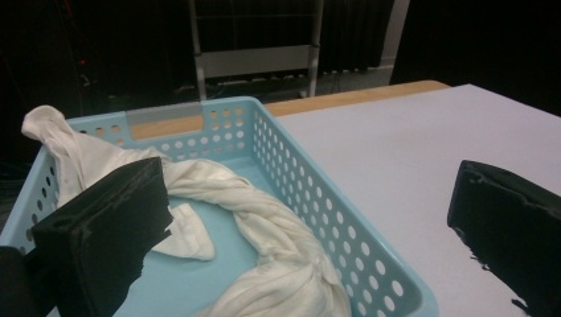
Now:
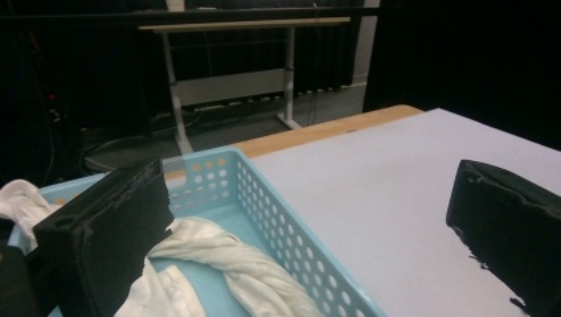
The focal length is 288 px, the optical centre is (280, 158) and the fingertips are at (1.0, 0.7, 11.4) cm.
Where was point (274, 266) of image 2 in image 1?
[283, 207]
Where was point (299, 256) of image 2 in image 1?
[317, 210]
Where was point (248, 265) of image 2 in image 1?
[257, 204]
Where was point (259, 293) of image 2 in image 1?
[267, 231]
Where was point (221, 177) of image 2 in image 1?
[238, 127]
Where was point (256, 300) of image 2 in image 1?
[262, 237]
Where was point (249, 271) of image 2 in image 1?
[258, 211]
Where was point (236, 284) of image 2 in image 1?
[244, 223]
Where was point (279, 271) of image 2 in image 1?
[287, 212]
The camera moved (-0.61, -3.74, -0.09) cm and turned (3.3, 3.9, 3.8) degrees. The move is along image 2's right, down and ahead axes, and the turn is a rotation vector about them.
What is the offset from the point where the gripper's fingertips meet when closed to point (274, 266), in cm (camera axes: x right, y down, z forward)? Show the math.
Same point in image 1: (283, 207)
Lens distortion: small
With the camera's turn undone = (283, 207) rotated by (-3.3, -3.9, -3.8) degrees = (267, 225)
Disparity in y = 225 − 266 = -41 px
Pixels from centre = 225 − 158 = 67 px
Depth = (focal length × move down − pixels from centre × move ahead) ÷ disparity = (288 × (-3.74) − 67 × (-0.09)) ÷ (-41) = (-1077.12 − (-6.03)) ÷ (-41) = -1071.09 ÷ (-41) = 26.1 cm
Right of the camera = (x − centre x) × depth ÷ focal length = (274 − 280) × 26.1 ÷ 288 = -0.5 cm
Down from the camera = (y − centre y) × depth ÷ focal length = (266 − 158) × 26.1 ÷ 288 = 9.8 cm
Offset = (right, down, depth) − fingertips = (-0.5, 9.8, 26.1) − (1.0, 0.7, 11.4) = (-1.5, 9.1, 14.7) cm
Would the fingertips close on that exact spot? no
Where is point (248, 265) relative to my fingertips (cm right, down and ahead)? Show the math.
Same point in image 1: (257, 204)
Lens distortion: small
With the camera's turn undone = (257, 204) rotated by (-3.3, -3.9, -3.8) degrees = (240, 224)
Disparity in y = 224 − 265 = -41 px
Pixels from centre = 224 − 158 = 66 px
Depth = (focal length × move down − pixels from centre × move ahead) ÷ disparity = (288 × (-3.74) − 66 × (-0.09)) ÷ (-41) = (-1077.12 − (-5.94)) ÷ (-41) = -1071.18 ÷ (-41) = 26.1 cm
Right of the camera = (x − centre x) × depth ÷ focal length = (248 − 280) × 26.1 ÷ 288 = -2.9 cm
Down from the camera = (y − centre y) × depth ÷ focal length = (265 − 158) × 26.1 ÷ 288 = 9.7 cm
Offset = (right, down, depth) − fingertips = (-2.9, 9.7, 26.1) − (1.0, 0.7, 11.4) = (-3.9, 9.0, 14.7) cm
Would the fingertips close on that exact spot? no
